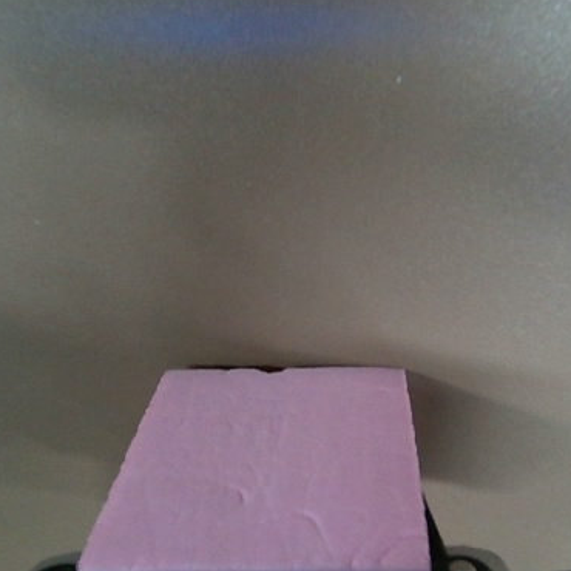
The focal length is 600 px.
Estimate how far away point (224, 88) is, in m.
0.12
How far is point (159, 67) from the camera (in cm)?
12.4
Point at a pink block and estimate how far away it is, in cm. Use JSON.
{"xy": [260, 531], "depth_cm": 10.9}
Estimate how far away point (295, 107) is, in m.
0.12
